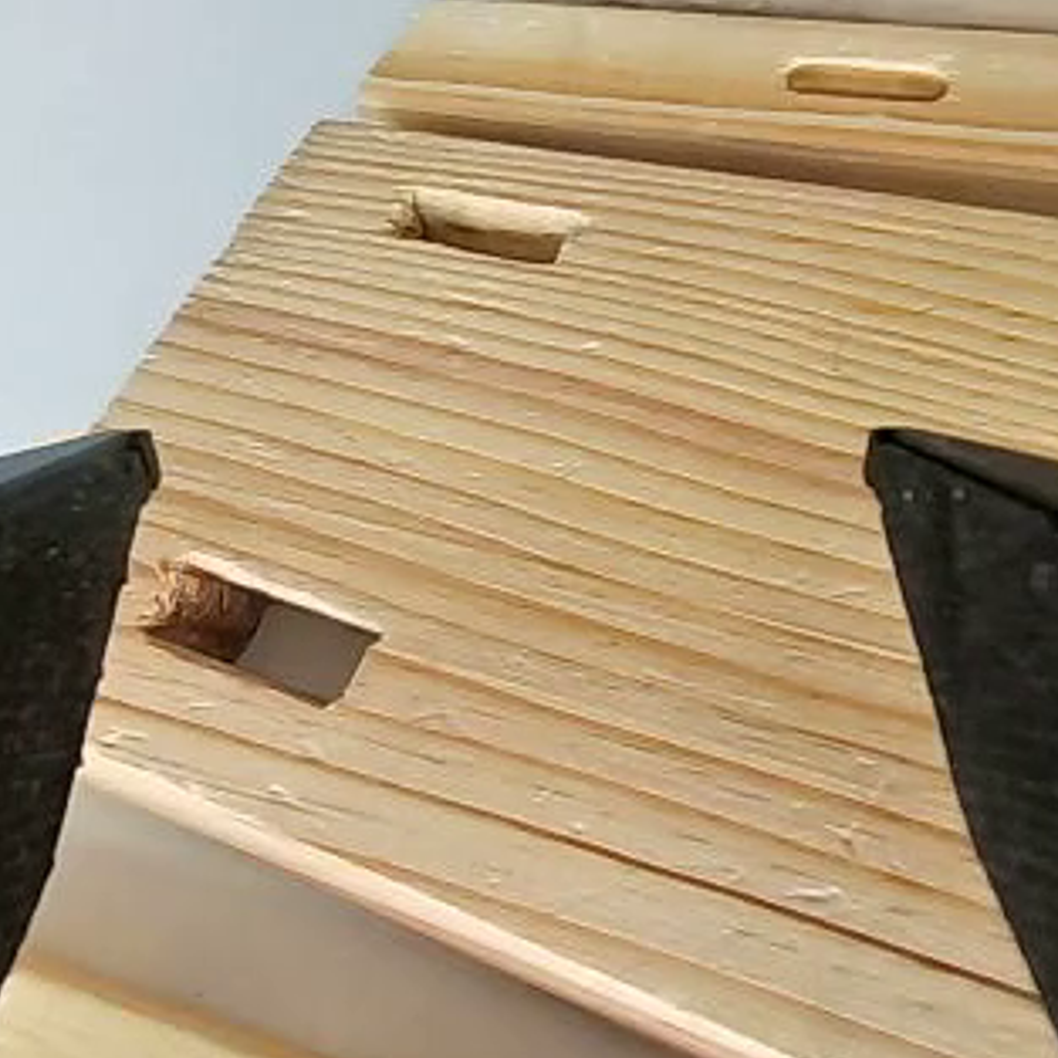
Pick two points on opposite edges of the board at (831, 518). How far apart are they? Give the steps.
Physical size ≈ 13.0 cm
Endpoints: (760, 1044), (875, 197)
Size in the image = √((875 - 760)² + (1044 - 197)²) = 855 px
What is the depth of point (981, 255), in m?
0.170
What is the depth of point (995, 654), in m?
0.075
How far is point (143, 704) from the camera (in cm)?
15.0
